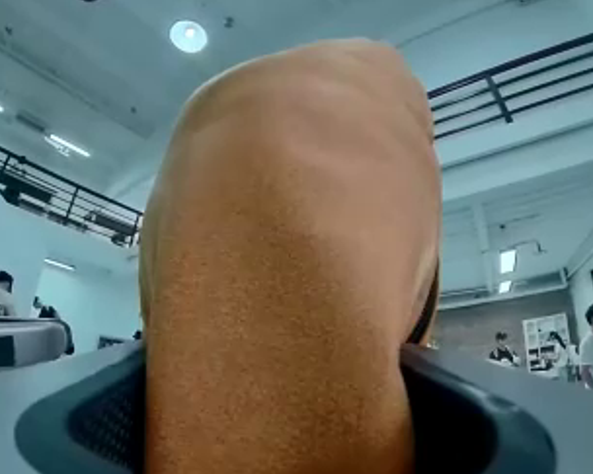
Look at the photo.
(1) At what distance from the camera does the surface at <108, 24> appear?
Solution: about 3.75 m
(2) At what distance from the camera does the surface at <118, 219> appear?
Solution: about 5.61 m
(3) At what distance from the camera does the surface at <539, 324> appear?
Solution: about 5.49 m
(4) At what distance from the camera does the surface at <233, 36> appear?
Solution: about 4.23 m
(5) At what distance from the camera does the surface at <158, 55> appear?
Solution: about 4.46 m
